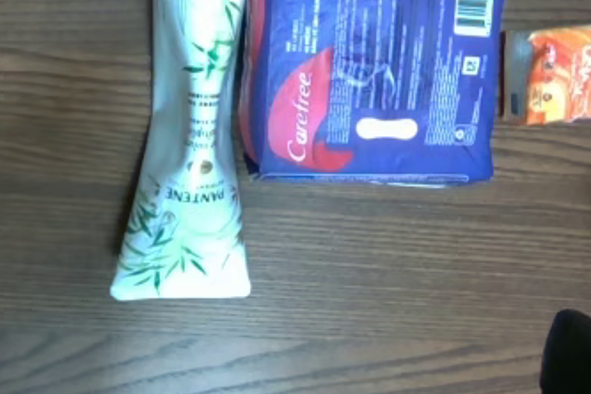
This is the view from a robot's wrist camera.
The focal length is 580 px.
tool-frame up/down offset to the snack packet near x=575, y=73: Down by 3.2 centimeters.
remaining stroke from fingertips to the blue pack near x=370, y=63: 18.5 centimeters.
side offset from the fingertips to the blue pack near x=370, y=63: Right by 6.4 centimeters.
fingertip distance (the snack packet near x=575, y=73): 29.0 centimeters.
